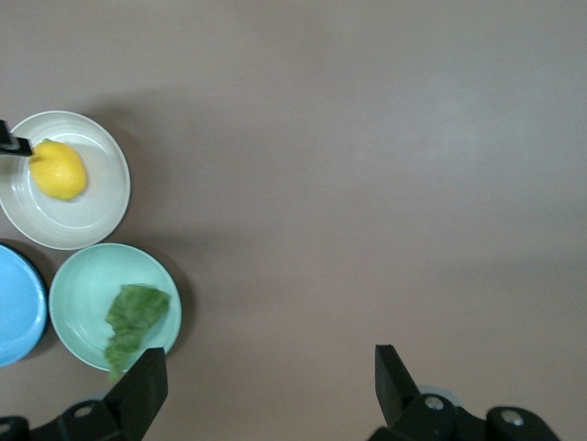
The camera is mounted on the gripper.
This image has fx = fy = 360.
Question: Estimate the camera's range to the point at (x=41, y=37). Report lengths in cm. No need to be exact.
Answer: Estimated at 49 centimetres.

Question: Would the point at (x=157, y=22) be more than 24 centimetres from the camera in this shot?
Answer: yes

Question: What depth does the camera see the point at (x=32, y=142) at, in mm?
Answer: Somewhere near 496 millimetres.

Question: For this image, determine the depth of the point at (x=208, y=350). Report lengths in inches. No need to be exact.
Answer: Maybe 21 inches.

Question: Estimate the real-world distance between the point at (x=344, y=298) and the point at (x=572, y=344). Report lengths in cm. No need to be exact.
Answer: Roughly 34 centimetres in a straight line.

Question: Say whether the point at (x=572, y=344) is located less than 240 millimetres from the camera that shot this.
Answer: no

